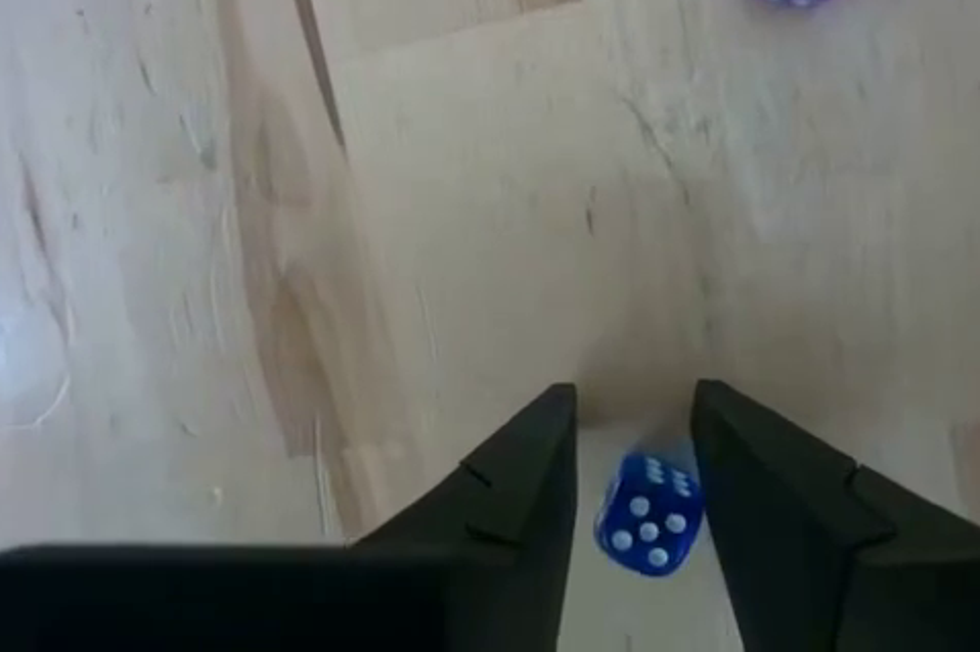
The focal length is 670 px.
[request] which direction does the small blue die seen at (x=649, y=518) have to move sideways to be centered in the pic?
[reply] left
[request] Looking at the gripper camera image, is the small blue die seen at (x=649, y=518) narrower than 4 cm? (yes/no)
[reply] yes
